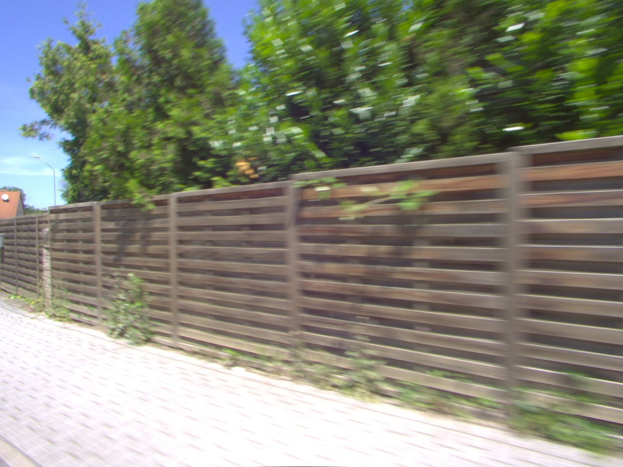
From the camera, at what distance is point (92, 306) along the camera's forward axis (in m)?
5.77

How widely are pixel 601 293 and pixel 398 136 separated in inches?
87.1

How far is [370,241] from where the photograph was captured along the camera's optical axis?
3139 mm

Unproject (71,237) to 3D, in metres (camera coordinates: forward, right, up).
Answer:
(6.03, -3.86, -0.06)

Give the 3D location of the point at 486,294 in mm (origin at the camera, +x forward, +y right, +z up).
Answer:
(2683, 1213, -409)

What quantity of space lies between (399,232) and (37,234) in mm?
7976

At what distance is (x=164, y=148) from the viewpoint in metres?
4.58

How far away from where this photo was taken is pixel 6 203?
64.7 m

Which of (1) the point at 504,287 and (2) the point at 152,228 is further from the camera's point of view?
(2) the point at 152,228

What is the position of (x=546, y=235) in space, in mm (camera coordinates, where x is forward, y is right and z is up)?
(2473, 1487, -14)

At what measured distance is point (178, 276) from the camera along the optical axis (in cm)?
447

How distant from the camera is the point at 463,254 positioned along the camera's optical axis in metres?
2.73

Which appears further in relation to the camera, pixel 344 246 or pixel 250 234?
pixel 250 234

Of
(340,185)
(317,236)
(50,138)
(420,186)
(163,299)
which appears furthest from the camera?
(50,138)

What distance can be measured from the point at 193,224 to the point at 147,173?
3.43 feet

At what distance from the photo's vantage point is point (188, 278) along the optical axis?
441 cm

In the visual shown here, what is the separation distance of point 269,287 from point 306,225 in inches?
29.2

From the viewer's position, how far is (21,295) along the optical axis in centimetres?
861

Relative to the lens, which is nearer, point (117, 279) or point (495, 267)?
point (495, 267)

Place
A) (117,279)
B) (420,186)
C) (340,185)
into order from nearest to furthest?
(420,186) → (340,185) → (117,279)

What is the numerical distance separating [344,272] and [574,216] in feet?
5.39

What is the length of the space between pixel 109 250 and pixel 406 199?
442 cm

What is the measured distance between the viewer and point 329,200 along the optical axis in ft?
10.7
